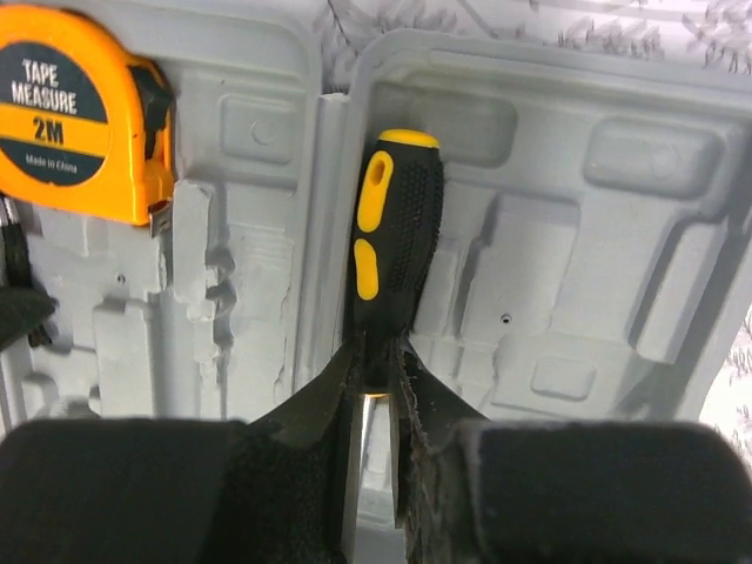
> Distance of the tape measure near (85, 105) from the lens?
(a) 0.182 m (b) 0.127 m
(b) 0.127 m
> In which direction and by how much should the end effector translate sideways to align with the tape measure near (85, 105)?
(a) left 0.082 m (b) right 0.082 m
(a) left 0.082 m
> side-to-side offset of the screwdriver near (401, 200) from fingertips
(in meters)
right 0.006 m
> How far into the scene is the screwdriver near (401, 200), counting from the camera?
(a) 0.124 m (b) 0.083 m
(a) 0.124 m
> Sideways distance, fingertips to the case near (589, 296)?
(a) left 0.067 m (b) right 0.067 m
(b) right 0.067 m
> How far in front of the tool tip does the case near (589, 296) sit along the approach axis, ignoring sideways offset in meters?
0.010 m
